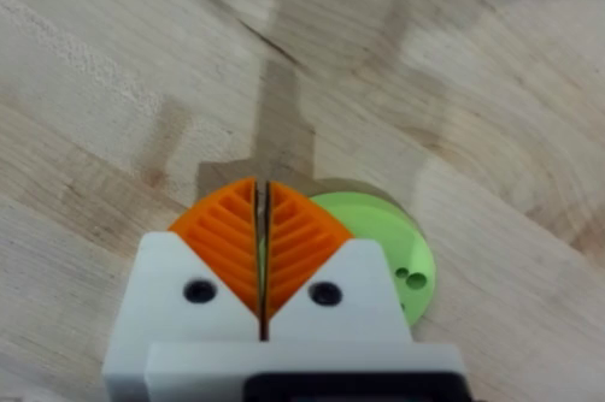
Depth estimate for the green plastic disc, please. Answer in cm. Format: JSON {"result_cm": 21.7}
